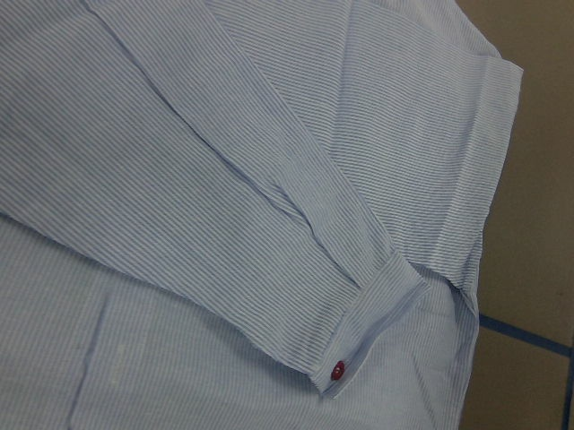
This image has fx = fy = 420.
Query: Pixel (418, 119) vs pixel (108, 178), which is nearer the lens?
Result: Pixel (108, 178).
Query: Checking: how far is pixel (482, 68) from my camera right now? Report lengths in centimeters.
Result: 37.8 cm.
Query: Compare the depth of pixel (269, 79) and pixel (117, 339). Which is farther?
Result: Pixel (269, 79).
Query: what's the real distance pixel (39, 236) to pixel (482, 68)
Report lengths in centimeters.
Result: 37.5 cm.
